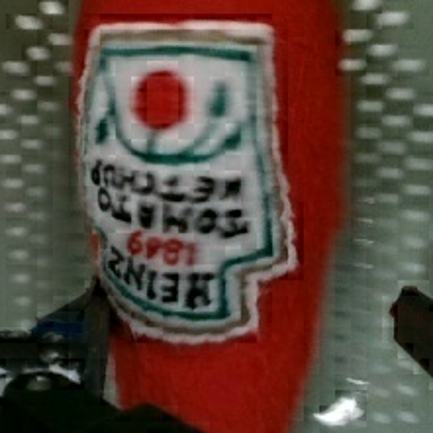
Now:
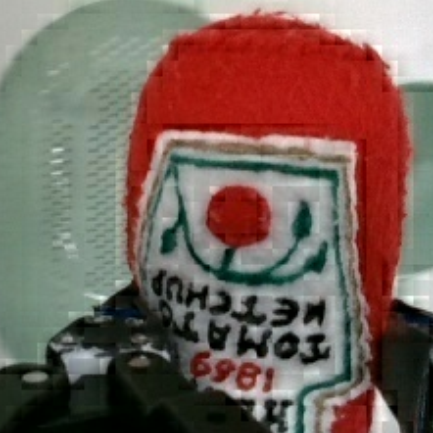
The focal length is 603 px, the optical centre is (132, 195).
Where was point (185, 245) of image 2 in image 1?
moved
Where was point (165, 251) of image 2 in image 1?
moved
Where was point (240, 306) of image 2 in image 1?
moved
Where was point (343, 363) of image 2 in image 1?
moved
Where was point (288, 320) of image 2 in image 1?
moved
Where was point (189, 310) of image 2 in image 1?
moved
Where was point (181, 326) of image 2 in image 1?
moved
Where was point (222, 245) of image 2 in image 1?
moved
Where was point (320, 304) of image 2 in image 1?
moved
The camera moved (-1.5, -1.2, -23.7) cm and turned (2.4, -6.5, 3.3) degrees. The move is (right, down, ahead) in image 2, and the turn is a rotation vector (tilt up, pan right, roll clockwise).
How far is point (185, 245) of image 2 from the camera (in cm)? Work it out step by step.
Match in image 1: it moved, so can't triangulate
Depth by eye ~ 13.5 cm
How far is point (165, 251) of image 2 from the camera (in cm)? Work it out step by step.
Match in image 1: it moved, so can't triangulate
Depth by eye ~ 13.7 cm
